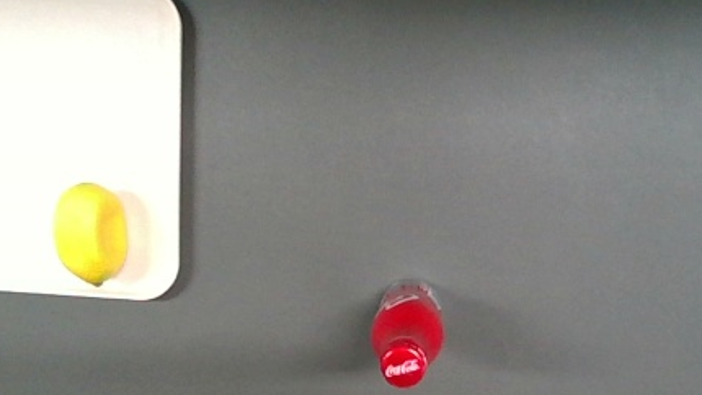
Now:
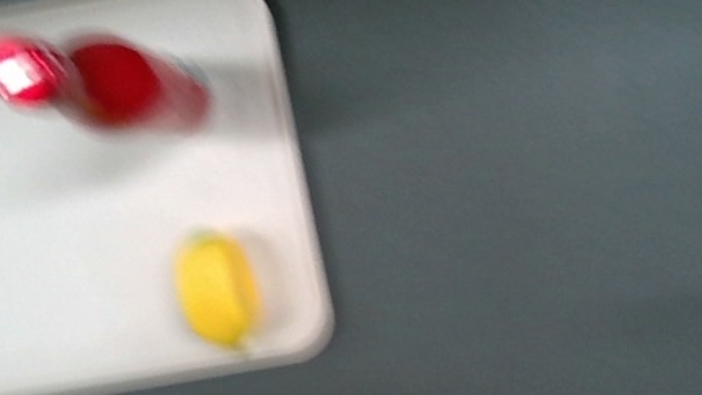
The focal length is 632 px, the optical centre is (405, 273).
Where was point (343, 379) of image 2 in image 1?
[182, 332]
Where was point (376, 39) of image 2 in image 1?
[261, 63]
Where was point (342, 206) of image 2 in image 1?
[208, 189]
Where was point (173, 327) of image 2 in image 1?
[52, 256]
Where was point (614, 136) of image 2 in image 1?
[440, 181]
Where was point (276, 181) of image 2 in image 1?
[160, 157]
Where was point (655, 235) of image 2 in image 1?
[461, 271]
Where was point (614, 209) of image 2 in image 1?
[430, 241]
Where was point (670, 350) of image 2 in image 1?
[458, 370]
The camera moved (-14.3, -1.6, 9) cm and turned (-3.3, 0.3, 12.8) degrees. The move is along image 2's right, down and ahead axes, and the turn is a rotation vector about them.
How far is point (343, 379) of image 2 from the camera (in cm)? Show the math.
Match in image 1: (182, 332)
Lens distortion: small
Without the rotation = (182, 332) rotated by (3.3, -0.3, -12.8) degrees = (194, 344)
Shift in x = 194 - 343 = -149 px
Pixels from centre = 194 - 405 = -211 px
Depth = (focal length × move right - pixels from centre × move ahead) / shift = (632 × (-14.3) - (-211) × 9) / (-149) = (-9037.6 - (-1899)) / (-149) = -7138.6 / (-149) = 47.9 cm
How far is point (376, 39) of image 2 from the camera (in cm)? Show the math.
Match in image 1: (261, 63)
Lens distortion: small
Without the rotation = (261, 63) rotated by (3.3, -0.3, -12.8) degrees = (207, 60)
Shift in x = 207 - 376 = -169 px
Pixels from centre = 207 - 405 = -198 px
Depth = (focal length × move right - pixels from centre × move ahead) / shift = (632 × (-14.3) - (-198) × 9) / (-169) = (-9037.6 - (-1782)) / (-169) = -7255.6 / (-169) = 42.9 cm
